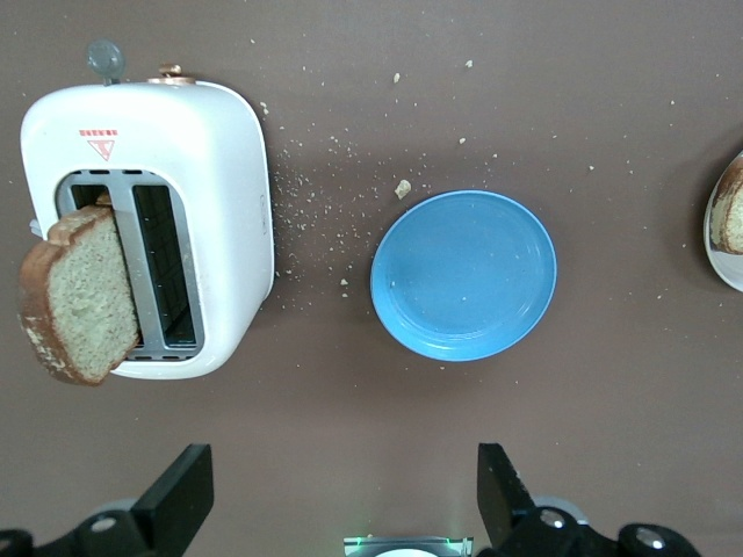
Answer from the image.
Between the blue plate near (466,266) and the bread slice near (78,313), the bigger one in real life is the blue plate.
the on-screen vertical direction for getting the bread slice to the white toaster is up
The side of the image the blue plate near (466,266) must move toward to reach the bread slice is the left.
